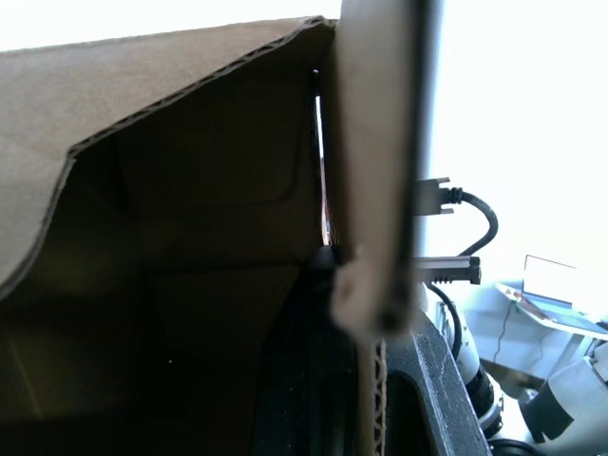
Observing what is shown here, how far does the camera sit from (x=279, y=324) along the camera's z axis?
7.1 cm

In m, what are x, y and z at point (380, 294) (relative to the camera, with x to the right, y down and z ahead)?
(0.011, 0.010, 0.056)

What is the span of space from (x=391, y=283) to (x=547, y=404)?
14.77 inches

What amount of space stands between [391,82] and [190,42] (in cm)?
3.1

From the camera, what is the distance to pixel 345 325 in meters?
0.068

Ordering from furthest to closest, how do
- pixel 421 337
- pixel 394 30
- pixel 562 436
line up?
pixel 562 436 → pixel 421 337 → pixel 394 30

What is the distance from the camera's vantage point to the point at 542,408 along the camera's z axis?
12.98 inches

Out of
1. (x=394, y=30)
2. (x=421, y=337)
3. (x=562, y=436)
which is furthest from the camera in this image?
(x=562, y=436)

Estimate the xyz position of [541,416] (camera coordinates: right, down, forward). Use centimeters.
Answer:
(21.1, 16.9, 32.8)

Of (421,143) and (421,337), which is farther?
(421,337)

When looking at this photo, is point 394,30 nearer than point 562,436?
Yes

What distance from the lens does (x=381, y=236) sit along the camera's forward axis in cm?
5.5

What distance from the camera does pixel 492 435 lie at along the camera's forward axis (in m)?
0.309

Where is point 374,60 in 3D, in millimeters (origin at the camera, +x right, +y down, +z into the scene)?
(11, -25, 55)

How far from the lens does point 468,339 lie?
292mm

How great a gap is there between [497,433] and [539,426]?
0.156 ft

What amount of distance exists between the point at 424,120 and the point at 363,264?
27 millimetres

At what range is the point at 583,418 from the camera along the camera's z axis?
30.3 centimetres

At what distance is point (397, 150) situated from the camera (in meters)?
0.050

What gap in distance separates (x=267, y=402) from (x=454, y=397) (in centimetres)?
3.2

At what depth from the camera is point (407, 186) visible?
0.048 metres

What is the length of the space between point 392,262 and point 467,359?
28.6cm
